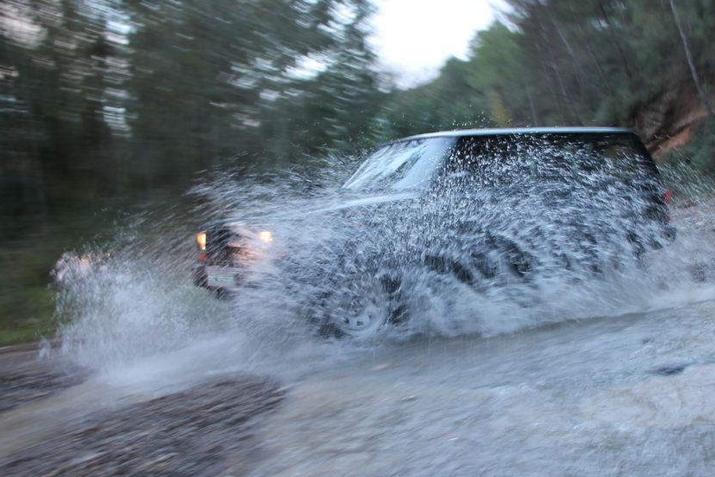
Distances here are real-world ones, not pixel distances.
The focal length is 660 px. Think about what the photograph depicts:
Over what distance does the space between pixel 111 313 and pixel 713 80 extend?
2653 centimetres

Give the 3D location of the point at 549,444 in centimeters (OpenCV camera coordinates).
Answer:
(74, 79, 245)

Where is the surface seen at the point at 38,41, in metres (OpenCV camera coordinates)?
(-2.69, -1.68, 5.94)

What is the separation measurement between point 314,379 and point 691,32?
88.7ft

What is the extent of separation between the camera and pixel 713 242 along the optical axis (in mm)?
8460

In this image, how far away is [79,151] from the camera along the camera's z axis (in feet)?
20.7

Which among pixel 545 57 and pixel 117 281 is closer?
pixel 117 281

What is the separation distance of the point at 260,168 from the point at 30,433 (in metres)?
4.95

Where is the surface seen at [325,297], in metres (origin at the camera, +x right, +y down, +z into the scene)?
(-0.21, 0.39, 4.36)

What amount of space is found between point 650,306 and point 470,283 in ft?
4.92

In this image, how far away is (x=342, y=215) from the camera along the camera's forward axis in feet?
14.1

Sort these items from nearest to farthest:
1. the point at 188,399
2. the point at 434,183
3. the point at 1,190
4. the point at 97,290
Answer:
the point at 188,399
the point at 434,183
the point at 1,190
the point at 97,290

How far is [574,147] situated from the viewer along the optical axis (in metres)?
5.22

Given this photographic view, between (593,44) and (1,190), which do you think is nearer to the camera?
(1,190)

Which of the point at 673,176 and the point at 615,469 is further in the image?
the point at 673,176

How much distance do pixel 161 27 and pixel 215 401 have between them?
4329 mm

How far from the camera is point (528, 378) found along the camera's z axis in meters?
3.38

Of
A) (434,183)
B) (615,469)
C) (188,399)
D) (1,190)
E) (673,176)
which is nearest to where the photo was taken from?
(615,469)

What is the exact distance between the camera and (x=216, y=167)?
7368mm

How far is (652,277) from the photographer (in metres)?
5.60

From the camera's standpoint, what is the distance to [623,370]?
326 centimetres

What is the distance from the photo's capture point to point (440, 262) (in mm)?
4482

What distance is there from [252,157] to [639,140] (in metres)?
4.39
